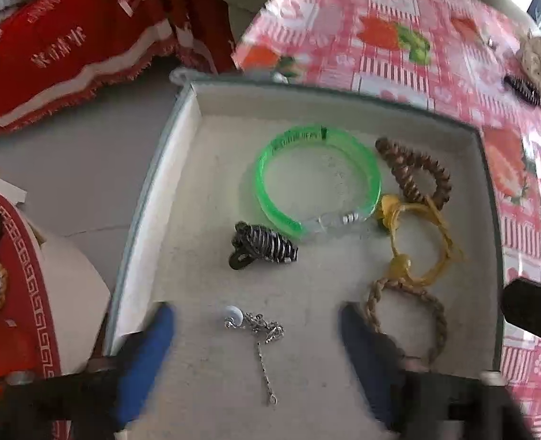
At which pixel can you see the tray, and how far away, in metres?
[178, 171], 0.179 metres

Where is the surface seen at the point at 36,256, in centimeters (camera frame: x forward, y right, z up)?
(37.1, -38.8, -5.8)

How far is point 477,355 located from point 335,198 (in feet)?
0.441

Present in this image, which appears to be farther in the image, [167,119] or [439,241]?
[167,119]

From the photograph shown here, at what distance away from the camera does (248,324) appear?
0.493 feet

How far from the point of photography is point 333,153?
18.8 cm

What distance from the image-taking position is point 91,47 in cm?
66.1

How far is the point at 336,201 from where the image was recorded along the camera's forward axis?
175 mm

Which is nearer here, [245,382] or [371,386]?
[371,386]

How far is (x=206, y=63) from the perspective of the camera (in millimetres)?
834

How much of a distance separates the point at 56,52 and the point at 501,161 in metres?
1.081

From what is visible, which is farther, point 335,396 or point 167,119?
point 167,119

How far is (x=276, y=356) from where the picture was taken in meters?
0.145

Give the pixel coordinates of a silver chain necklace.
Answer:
[267,329]

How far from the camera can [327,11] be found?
268mm

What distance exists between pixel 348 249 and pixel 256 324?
0.067 m

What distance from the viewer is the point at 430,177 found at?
177mm

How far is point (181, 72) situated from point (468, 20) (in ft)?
1.390

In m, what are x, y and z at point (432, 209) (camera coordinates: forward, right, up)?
(0.165, 0.102, 0.007)
